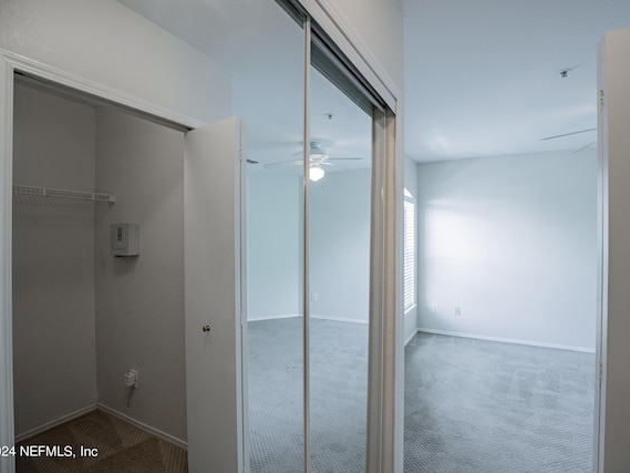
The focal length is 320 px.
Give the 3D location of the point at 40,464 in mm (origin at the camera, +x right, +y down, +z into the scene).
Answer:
(-332, 277, 402)

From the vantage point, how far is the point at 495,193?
175 inches

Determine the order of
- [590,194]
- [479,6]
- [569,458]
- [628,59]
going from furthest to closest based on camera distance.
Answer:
[590,194]
[569,458]
[479,6]
[628,59]

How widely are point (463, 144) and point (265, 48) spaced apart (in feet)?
11.9

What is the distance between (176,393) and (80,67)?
1.89 ft

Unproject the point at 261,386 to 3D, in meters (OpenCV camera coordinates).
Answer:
(-0.14, 0.39, 0.84)

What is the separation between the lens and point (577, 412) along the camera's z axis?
8.56 ft

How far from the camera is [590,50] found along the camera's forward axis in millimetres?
1797

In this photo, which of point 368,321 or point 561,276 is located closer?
point 368,321

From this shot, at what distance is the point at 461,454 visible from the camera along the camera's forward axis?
2113 millimetres

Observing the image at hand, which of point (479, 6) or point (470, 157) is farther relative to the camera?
point (470, 157)

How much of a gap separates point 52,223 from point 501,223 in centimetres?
499

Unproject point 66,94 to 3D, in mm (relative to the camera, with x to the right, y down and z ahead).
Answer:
(-328, -188, 438)

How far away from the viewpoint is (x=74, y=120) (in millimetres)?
454

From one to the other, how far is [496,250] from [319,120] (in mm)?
4274

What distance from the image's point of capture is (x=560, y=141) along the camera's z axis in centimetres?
364

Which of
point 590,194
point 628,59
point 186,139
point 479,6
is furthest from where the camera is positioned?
point 590,194

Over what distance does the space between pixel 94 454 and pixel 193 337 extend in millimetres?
239

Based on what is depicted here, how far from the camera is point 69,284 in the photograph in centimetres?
45

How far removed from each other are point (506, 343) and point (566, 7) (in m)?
4.17

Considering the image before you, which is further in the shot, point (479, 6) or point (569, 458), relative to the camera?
point (569, 458)

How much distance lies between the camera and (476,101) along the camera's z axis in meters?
2.60

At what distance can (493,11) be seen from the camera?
1.51 metres
